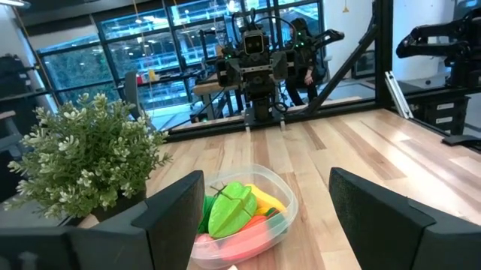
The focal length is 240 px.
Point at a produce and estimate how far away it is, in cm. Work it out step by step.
Position in the image: (234, 207)
Edges: (219, 238), (245, 186)
Apparent size = √((245 − 219)² + (238 − 186)²) = 58 px
Actual size ≈ 7.1 cm
Depth = focal length × actual size / apparent size = 240 × 7.1 / 58 = 29.4 cm
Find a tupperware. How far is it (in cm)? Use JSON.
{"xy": [222, 252], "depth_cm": 28.1}
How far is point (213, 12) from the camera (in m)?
3.848
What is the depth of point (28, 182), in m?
0.289
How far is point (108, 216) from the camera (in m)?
0.354
